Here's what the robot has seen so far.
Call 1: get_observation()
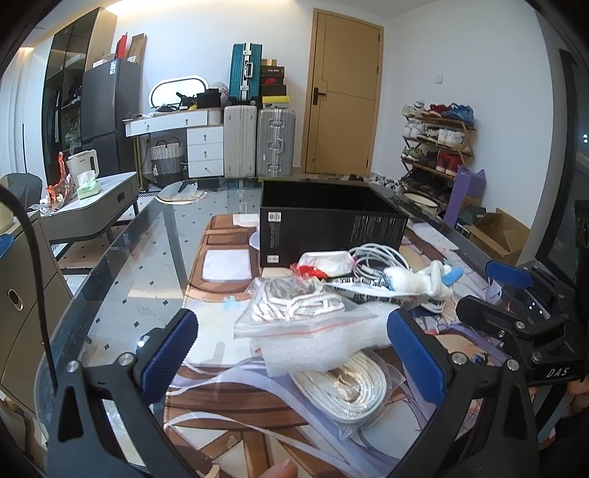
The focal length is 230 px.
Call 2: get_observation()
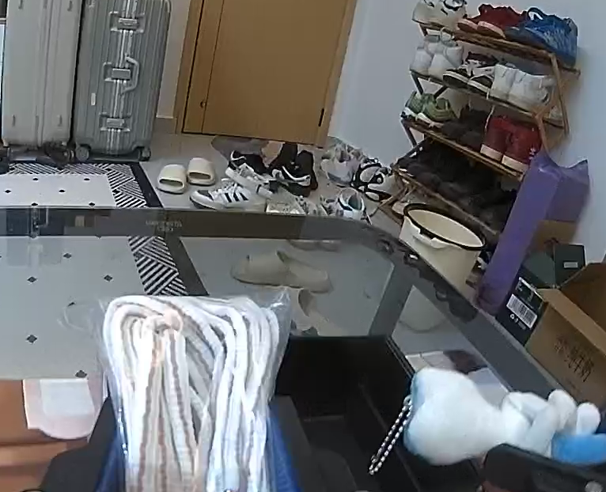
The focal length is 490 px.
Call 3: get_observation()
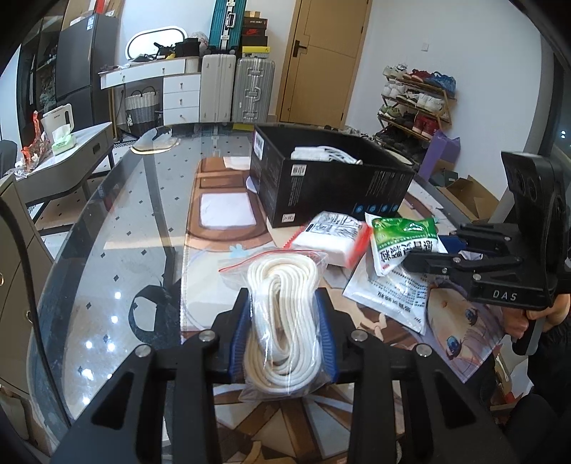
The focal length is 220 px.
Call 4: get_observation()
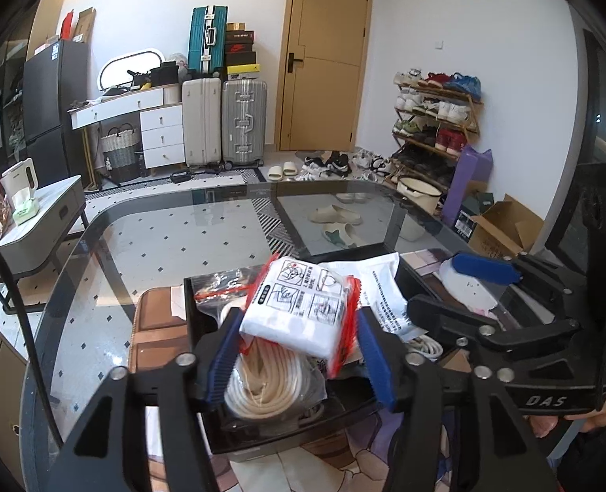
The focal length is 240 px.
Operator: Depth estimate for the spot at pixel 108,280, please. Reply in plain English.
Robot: As far as I can tell, the spot at pixel 108,280 is 9.2 inches from the camera.
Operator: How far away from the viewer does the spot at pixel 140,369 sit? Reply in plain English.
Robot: As far as I can tell, the spot at pixel 140,369 is 6.1 inches from the camera.
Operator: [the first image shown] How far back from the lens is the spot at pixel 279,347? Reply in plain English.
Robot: The spot at pixel 279,347 has a depth from the camera of 4.4 inches.
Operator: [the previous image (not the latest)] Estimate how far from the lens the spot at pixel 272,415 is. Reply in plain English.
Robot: The z-distance from the camera to the spot at pixel 272,415 is 3.7 inches.
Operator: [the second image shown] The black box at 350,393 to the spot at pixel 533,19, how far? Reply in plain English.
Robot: The spot at pixel 533,19 lies at a distance from the black box at 350,393 of about 66.1 inches.
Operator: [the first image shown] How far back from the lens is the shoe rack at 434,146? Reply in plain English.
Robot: The shoe rack at 434,146 appears at a camera distance of 55.9 inches.
